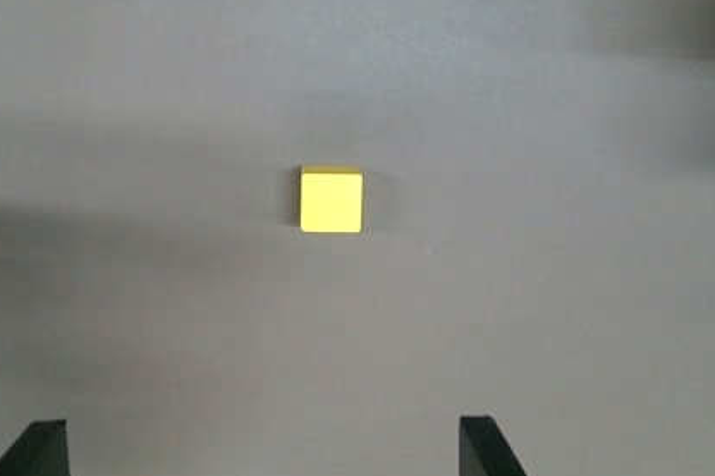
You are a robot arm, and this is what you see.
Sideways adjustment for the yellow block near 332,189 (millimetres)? Right 34 mm.
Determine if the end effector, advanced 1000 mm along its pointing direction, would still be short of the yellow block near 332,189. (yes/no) No.
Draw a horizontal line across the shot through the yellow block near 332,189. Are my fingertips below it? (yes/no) Yes.
